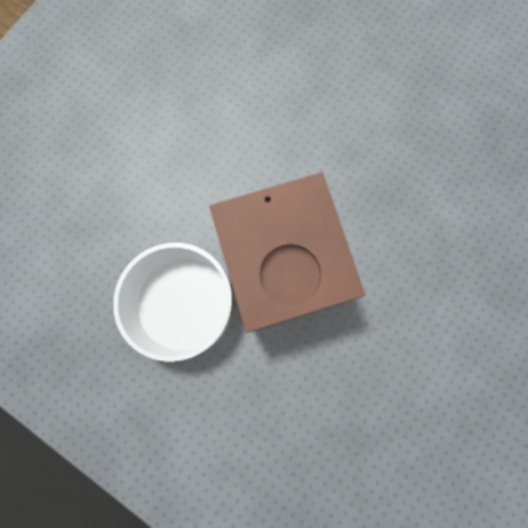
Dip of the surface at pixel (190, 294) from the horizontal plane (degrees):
0
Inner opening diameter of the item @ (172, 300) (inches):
3.8
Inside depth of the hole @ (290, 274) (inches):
0.4
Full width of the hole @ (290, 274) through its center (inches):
1.9
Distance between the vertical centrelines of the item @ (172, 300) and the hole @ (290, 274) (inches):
4.1
